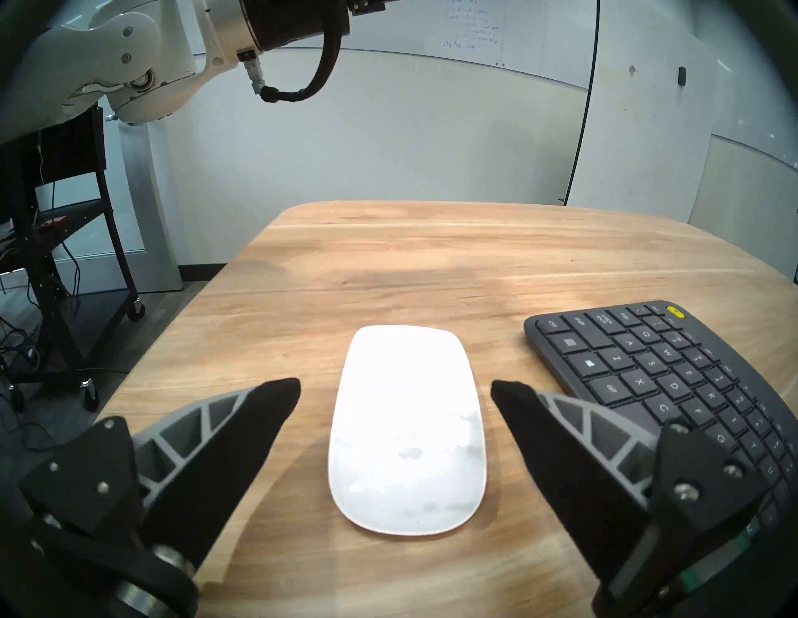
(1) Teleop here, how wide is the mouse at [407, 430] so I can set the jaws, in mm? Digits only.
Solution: 61
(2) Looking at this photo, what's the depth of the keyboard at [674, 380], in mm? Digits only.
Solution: 132
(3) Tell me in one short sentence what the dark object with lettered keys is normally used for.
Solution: It is normally used for typing text into a computer.
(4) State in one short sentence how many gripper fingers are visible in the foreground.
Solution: There are two gripper fingers visible.
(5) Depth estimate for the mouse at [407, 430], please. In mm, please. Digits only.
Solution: 116
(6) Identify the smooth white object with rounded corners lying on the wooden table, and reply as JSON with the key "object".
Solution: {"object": "computer mouse"}
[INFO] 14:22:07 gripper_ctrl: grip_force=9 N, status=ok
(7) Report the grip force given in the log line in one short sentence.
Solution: The grip force is 9 N.
